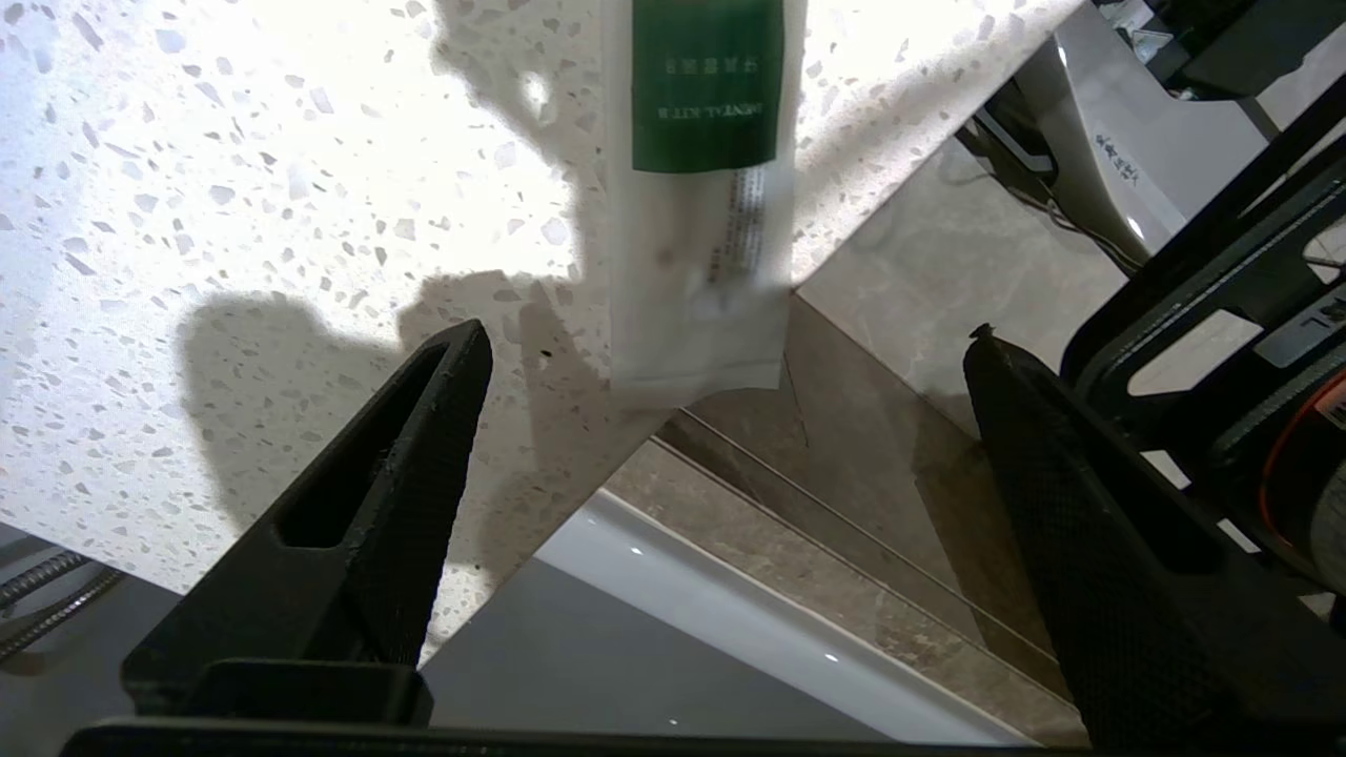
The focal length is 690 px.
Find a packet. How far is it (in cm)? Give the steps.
Pixel: (698, 241)
Edge pixels: (612, 204), (793, 204)
Span in the image = 793 - 612 = 181 px
Actual span ≈ 3.7 cm
Depth = focal length · actual span / span in the image = 690 · 3.7 / 181 = 14.1 cm
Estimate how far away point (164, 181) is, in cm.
13.7
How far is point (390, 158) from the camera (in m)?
0.14
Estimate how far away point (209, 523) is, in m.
0.19
